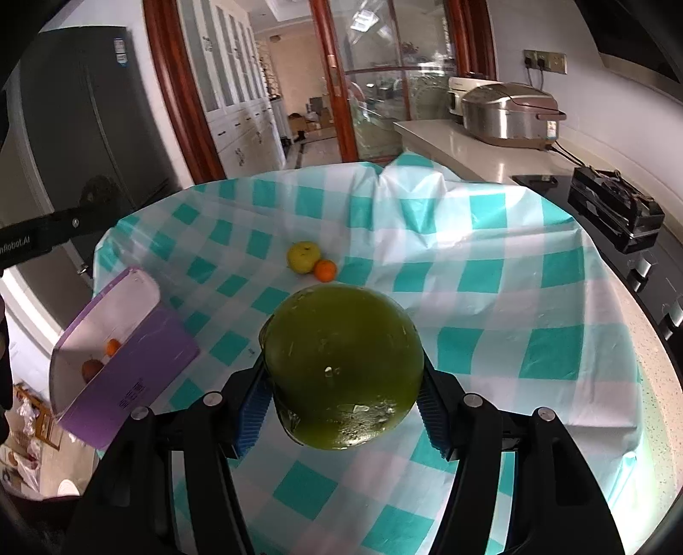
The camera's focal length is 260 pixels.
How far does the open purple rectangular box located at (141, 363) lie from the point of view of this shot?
0.289 m.

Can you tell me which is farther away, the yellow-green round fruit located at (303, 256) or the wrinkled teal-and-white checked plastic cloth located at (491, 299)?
The yellow-green round fruit.

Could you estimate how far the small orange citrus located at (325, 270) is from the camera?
0.456 m.

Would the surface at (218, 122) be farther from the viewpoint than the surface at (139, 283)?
Yes.

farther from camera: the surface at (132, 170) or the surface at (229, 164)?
The surface at (229, 164).

